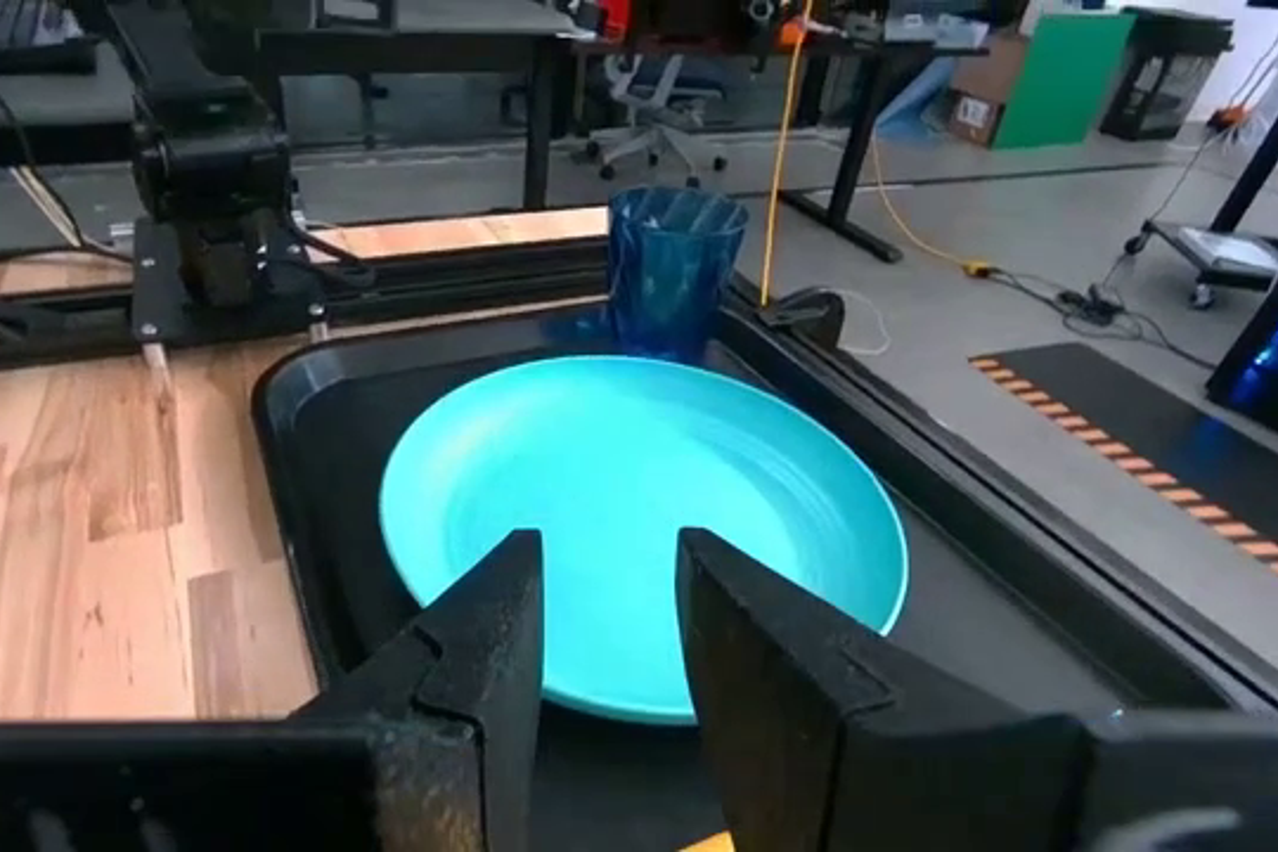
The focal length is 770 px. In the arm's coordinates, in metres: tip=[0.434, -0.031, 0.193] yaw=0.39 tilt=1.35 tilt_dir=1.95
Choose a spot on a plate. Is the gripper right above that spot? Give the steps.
Plate: at (640, 533)
Where the gripper would land: below the image
Offset right in the image ≈ 0.049 m
Offset up in the image ≈ 0.226 m
Image right, in the arm's axes = (cos(yaw), sin(yaw)) = (cos(0.39), sin(0.39)) = (0.925, 0.380)
Image up, in the arm's axes = (-sin(yaw), cos(yaw)) = (-0.380, 0.925)
Move = offset right × image right + offset up × image up = 0.049 × (0.925, 0.380) + 0.226 × (-0.380, 0.925) = (-0.041, 0.228) m
Target = tip + move = (0.434, -0.031) + (-0.041, 0.228) = (0.393, 0.197) m
Distance to move = √((-0.041)² + 0.228²) = 0.232 m
Lined up (within 0.02 m)? 0.232 ≥ 0.02, so no
